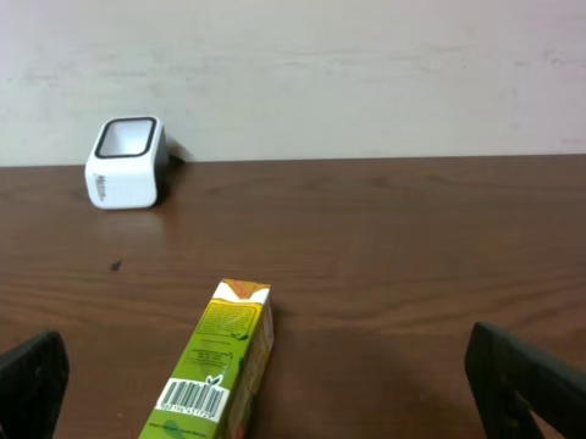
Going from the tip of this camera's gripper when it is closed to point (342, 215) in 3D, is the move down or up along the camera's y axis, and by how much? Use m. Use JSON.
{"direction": "up", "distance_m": 0.039}

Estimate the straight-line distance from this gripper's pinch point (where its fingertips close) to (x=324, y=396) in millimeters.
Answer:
194

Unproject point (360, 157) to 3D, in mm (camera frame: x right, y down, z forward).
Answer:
(102, -94, 615)

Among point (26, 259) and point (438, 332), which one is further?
point (26, 259)

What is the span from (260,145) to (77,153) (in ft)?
0.99

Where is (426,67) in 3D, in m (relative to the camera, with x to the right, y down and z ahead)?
(0.178, -0.204, 0.544)

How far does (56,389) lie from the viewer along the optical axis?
3.41 inches

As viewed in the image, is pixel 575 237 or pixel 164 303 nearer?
pixel 164 303

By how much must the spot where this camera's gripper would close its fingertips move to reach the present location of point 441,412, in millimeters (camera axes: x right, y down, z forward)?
(102, 88, 164)

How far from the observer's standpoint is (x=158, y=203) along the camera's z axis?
1.662 ft

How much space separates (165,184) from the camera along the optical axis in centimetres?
55.1

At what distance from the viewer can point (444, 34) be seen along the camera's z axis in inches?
20.55

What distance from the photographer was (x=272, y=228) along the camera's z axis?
44.9cm

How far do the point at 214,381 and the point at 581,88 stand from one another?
1.999ft

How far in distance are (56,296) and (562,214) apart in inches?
21.19

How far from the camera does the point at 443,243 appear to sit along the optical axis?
1.372 feet

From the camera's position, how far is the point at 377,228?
1.461 feet

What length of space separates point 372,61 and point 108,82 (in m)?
0.38

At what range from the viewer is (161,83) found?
556 millimetres

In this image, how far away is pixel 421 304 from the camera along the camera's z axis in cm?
34.3

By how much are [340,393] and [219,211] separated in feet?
0.91

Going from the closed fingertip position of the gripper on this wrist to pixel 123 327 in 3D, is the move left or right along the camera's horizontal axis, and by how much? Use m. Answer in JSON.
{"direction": "left", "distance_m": 0.134}

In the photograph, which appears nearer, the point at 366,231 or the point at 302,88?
the point at 366,231

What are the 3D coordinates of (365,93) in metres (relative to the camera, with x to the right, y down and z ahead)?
(0.100, -0.177, 0.562)

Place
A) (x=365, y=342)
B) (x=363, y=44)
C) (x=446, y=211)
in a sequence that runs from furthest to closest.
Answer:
1. (x=363, y=44)
2. (x=446, y=211)
3. (x=365, y=342)

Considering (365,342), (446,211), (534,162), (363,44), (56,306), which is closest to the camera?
(365,342)

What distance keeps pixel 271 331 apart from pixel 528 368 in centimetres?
23.3
